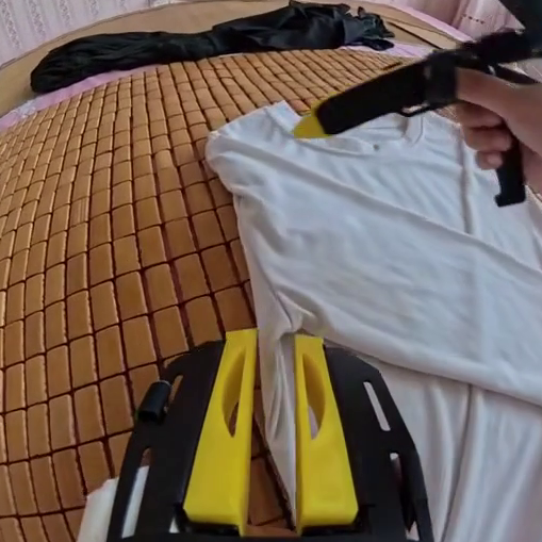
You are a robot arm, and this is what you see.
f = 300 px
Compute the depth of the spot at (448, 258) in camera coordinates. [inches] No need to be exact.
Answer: 12 in.
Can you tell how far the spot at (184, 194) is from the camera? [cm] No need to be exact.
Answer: 33 cm.
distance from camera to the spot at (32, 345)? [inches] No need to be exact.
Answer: 9 in.
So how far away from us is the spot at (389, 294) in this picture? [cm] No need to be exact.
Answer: 26 cm.
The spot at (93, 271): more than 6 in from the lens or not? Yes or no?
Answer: Yes.
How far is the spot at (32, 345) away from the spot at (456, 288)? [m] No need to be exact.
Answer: 0.42 m.
